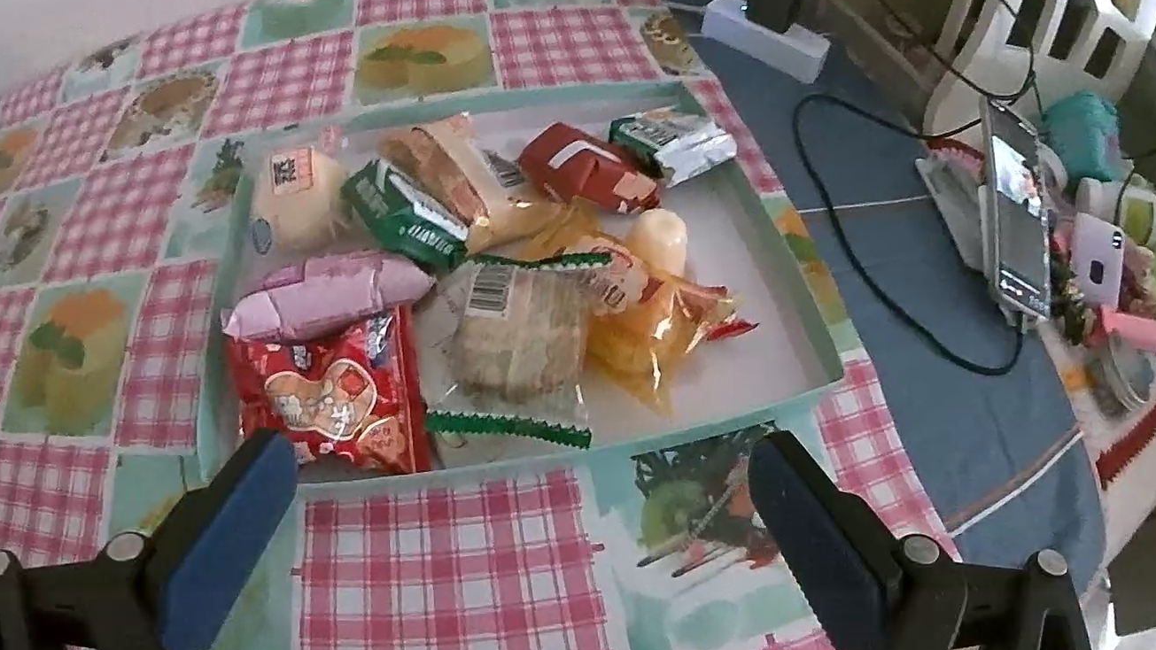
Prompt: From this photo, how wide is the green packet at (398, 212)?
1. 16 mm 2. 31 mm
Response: 2

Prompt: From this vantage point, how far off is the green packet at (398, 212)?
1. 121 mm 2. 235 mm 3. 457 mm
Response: 2

